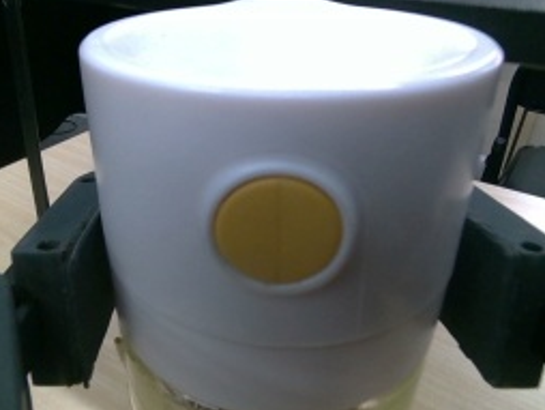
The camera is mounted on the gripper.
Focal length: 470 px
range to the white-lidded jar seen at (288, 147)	5 centimetres
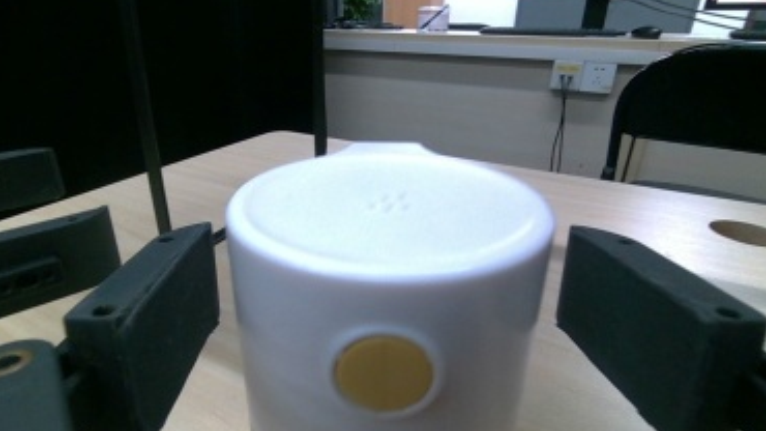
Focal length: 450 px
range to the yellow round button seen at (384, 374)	7 centimetres
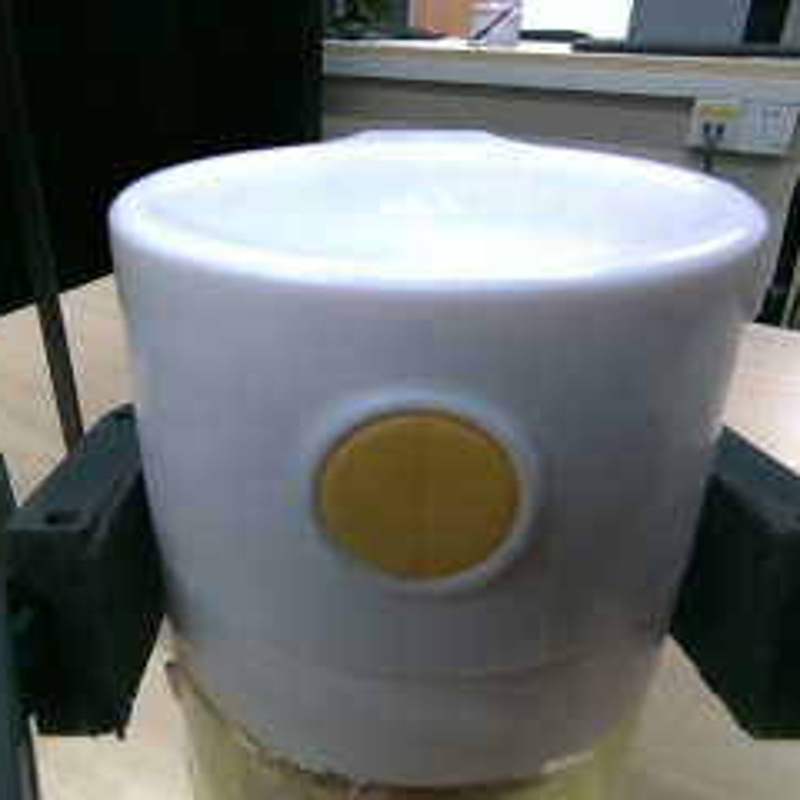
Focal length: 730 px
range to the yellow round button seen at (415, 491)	6 centimetres
